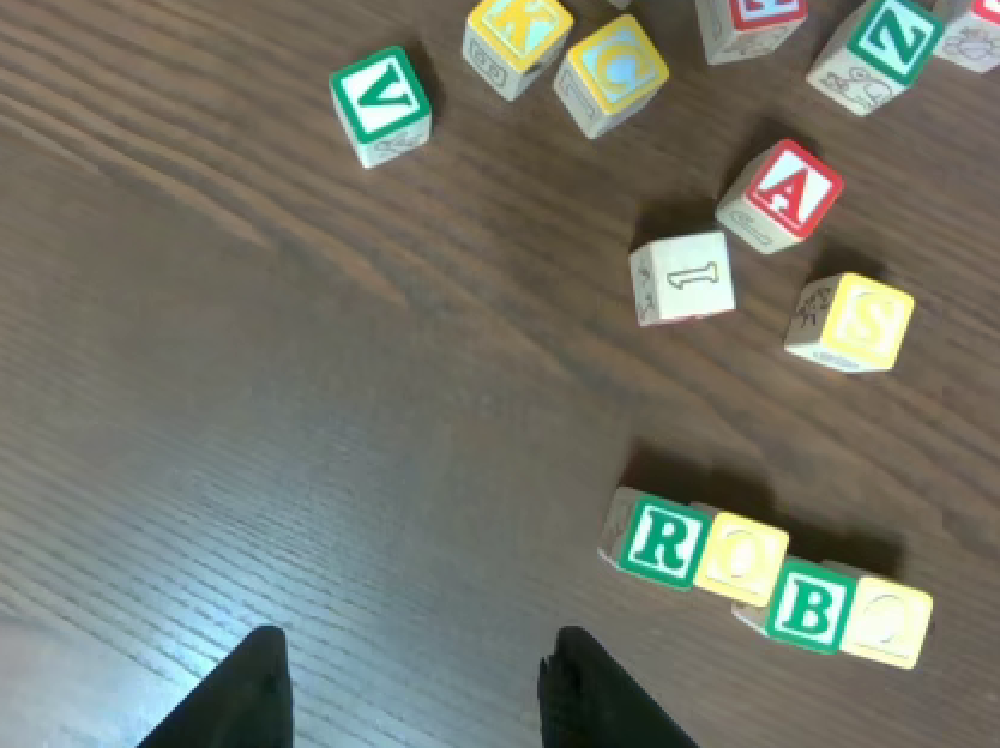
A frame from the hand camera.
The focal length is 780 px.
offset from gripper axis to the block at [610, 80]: Right by 0.075 metres, then up by 0.050 metres.
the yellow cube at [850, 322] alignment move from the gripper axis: Right by 0.166 metres, then down by 0.032 metres.
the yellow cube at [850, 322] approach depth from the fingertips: 0.205 metres.
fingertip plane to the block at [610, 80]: 0.245 metres.
